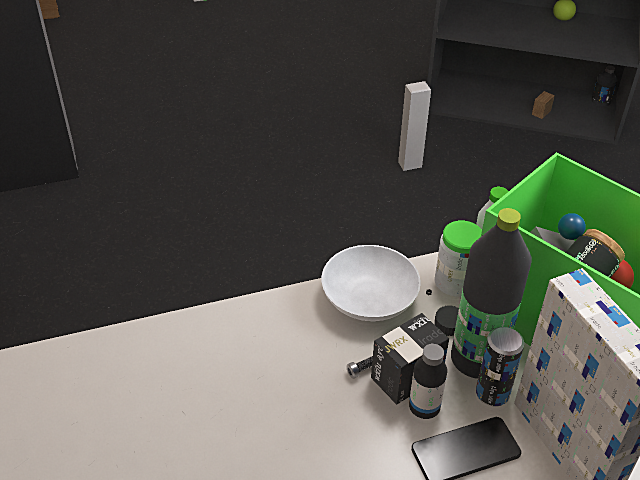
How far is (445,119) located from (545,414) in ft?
6.355

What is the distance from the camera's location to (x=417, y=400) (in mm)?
1263

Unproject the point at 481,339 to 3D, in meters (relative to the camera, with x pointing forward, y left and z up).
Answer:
(1.276, -0.244, -0.150)

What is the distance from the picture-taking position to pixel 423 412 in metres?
1.275

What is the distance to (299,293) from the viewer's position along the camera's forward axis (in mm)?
1469

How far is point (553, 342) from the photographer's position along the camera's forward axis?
1.150 meters

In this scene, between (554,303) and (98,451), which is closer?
(554,303)

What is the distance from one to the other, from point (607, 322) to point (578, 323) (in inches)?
1.44

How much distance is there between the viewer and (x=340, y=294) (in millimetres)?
1457

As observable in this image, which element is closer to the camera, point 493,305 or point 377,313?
point 493,305

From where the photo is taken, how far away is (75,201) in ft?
8.850

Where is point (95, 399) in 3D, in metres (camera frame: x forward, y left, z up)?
(1.306, 0.347, -0.246)

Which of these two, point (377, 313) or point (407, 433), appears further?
point (377, 313)

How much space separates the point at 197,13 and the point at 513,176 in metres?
1.569

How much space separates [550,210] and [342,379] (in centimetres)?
47.6

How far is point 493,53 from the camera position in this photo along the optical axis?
3.152m

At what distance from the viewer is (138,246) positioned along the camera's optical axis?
2.553 meters
